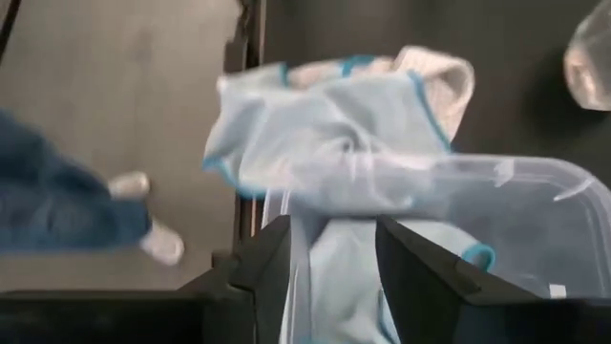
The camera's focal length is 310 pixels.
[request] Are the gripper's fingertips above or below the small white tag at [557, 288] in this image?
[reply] above
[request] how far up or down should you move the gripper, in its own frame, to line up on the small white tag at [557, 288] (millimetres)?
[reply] 71 down
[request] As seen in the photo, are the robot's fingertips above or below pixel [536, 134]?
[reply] below
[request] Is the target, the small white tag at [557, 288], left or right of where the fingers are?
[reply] right
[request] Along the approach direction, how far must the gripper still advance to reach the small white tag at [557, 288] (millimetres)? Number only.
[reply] 50
